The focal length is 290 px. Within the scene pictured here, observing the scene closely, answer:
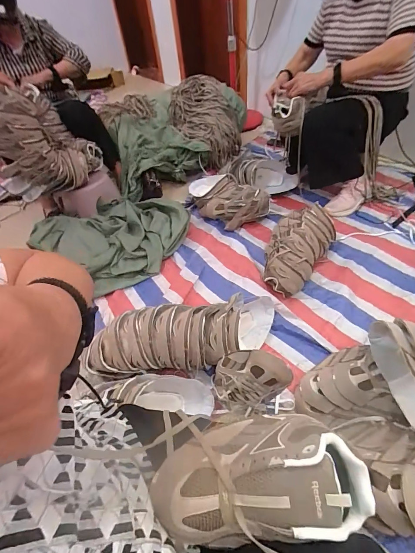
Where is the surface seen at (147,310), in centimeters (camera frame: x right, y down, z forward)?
(-16.9, 9.6, 81.6)

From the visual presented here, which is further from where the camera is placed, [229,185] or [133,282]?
[229,185]

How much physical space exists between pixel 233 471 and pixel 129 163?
157.4 cm

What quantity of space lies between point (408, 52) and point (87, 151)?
1274 millimetres

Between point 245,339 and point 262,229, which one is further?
point 262,229

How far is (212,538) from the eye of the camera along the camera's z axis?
32.7 cm

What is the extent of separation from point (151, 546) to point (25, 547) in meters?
0.158

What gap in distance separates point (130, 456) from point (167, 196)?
1.407m

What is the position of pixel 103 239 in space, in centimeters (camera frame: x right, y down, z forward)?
(-43.7, -15.5, 122.4)

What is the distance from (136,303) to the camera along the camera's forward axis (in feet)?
3.587

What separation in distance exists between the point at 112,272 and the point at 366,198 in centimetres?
115.2

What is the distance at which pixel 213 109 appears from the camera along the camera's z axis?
5.105 feet

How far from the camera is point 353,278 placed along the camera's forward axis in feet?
3.366

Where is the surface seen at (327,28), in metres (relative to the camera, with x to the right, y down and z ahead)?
(0.469, -0.970, 1.134)

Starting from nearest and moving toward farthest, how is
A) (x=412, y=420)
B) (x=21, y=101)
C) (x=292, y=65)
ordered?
1. (x=412, y=420)
2. (x=21, y=101)
3. (x=292, y=65)

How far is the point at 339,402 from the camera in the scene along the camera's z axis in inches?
26.71

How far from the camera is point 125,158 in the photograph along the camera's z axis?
1616mm

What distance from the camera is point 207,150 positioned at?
5.113 feet

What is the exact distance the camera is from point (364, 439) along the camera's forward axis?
637mm

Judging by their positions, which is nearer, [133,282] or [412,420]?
[412,420]

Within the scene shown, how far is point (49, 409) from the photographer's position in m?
0.119

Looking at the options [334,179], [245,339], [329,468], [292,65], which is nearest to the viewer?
[329,468]

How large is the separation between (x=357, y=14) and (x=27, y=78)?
1358mm
